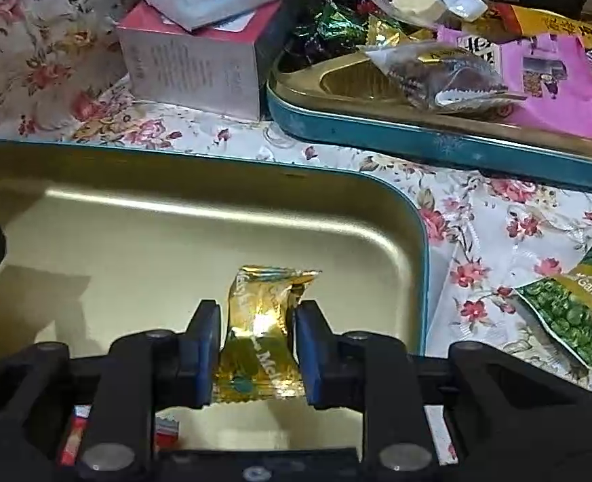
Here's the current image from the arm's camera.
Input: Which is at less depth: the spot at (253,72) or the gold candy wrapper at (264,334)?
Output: The gold candy wrapper at (264,334)
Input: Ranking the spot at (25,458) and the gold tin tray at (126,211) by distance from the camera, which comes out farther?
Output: The gold tin tray at (126,211)
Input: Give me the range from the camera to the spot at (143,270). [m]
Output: About 0.235 m
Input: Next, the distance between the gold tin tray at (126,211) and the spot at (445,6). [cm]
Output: About 25.4 cm
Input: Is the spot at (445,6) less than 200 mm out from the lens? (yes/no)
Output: No
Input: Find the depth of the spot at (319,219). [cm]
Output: About 24.3 cm
